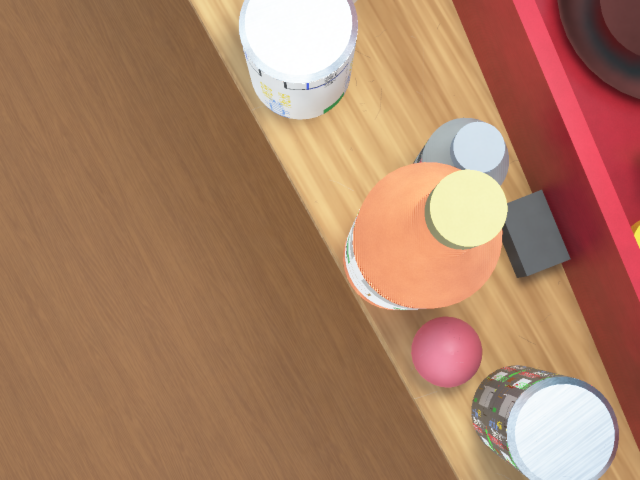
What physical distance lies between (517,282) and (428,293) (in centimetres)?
22.3

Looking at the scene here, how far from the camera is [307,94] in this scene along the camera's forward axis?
57.1cm

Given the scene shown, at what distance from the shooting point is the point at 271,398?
1.374 m

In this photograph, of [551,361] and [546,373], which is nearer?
[546,373]

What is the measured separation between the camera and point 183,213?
55.02 inches

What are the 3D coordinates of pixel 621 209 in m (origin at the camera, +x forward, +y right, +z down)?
(0.523, 0.180, -0.018)

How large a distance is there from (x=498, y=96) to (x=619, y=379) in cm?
21.7

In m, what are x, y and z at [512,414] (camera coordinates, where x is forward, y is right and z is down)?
(0.513, 0.112, 0.102)

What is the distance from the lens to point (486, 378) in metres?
0.624

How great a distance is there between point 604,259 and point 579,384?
0.278 ft

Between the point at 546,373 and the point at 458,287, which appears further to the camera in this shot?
the point at 546,373

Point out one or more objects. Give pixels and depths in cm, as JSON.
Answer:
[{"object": "can", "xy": [546, 423], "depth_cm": 51.0}, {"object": "bottle", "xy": [425, 237], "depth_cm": 37.4}]

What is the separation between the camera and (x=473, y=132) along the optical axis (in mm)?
509

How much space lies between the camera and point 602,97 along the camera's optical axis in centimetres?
64.8

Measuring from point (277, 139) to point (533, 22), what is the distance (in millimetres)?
205

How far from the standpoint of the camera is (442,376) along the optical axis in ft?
1.936

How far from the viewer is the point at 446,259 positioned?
0.402 meters

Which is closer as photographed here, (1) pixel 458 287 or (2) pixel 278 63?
(1) pixel 458 287
